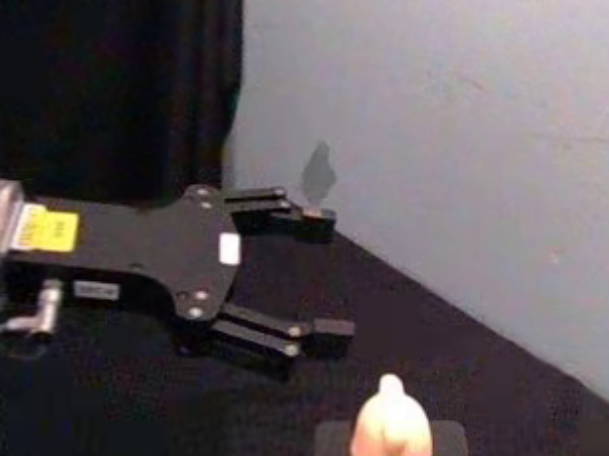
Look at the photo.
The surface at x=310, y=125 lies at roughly 0.845 m from the camera.
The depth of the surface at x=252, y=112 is 0.965 m.
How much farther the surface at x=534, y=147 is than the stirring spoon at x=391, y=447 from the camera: 0.422 m.
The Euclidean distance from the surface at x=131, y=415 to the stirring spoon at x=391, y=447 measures 0.351 m.
